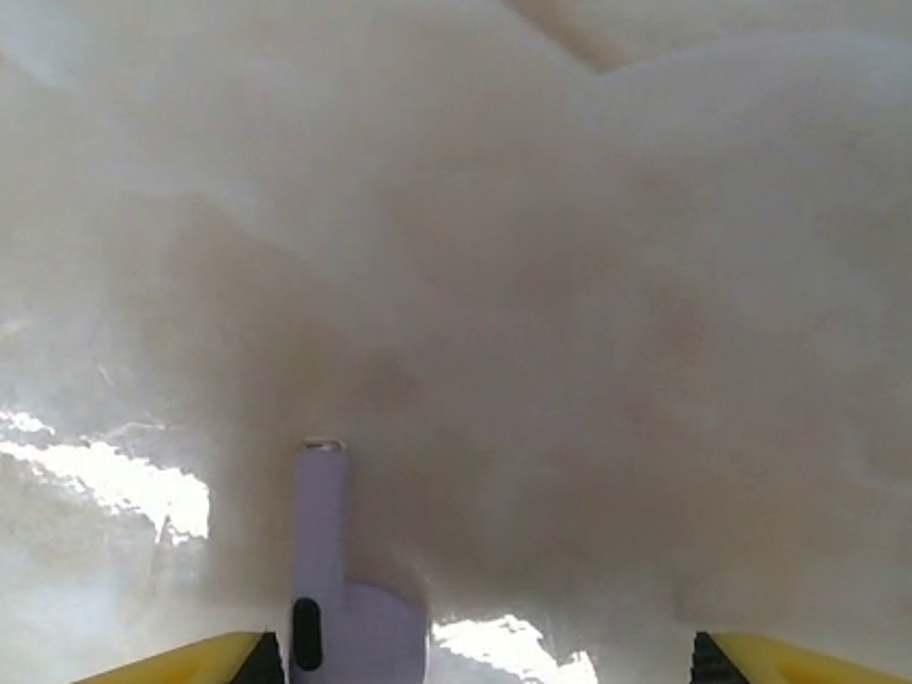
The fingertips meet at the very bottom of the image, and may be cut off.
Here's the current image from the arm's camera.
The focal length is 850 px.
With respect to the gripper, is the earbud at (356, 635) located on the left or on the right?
Left

